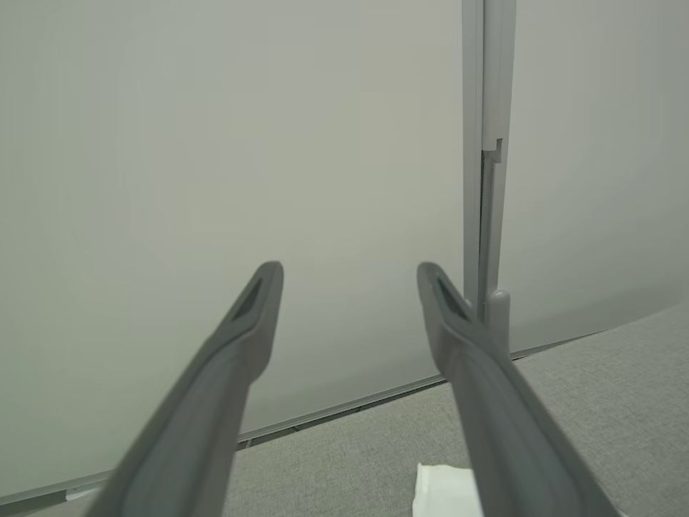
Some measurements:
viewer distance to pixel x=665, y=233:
0.58 meters
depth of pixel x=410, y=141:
0.45 meters
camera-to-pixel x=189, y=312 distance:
0.52 meters
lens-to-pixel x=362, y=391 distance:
0.64 meters
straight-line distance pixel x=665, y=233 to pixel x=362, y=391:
0.61 meters
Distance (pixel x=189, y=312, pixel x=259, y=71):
0.34 meters
